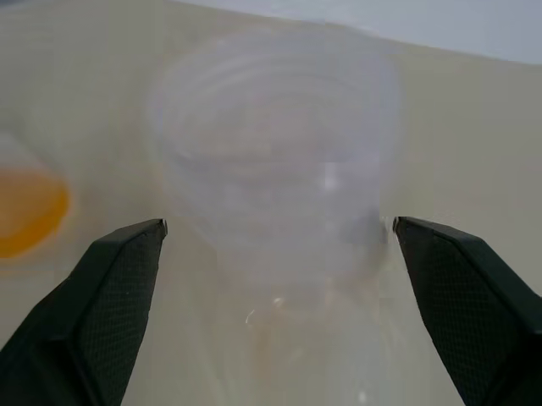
<question>How far back from the lens is pixel (115, 252) (centimeters)? Format: JSON</question>
<answer>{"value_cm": 6.8}</answer>
<question>How far back from the lens is pixel (451, 281) (centimeters)? Format: JSON</question>
<answer>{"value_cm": 7.2}</answer>
<question>How far back from the lens is pixel (434, 299) (centimeters)? Format: JSON</question>
<answer>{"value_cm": 7.9}</answer>
<question>How far back from the lens is pixel (467, 306) (centimeters)? Format: JSON</question>
<answer>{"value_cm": 6.8}</answer>
<question>How far back from the lens is pixel (117, 351) (centimeters)? Format: JSON</question>
<answer>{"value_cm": 6.6}</answer>
<question>How far back from the lens is pixel (150, 236) (centimeters)? Format: JSON</question>
<answer>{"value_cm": 8.9}</answer>
<question>Tell me the distance from the camera to pixel (489, 288). Report lengths in centimeters. Format: JSON</question>
<answer>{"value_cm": 6.1}</answer>
